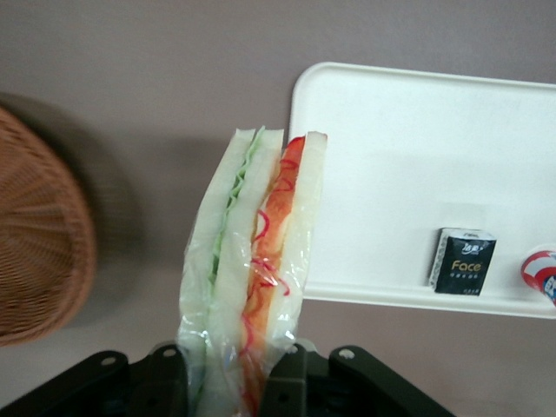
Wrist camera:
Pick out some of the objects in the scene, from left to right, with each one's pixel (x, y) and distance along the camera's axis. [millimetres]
brown wicker basket: [48, 250], 396 mm
white tray: [412, 155], 364 mm

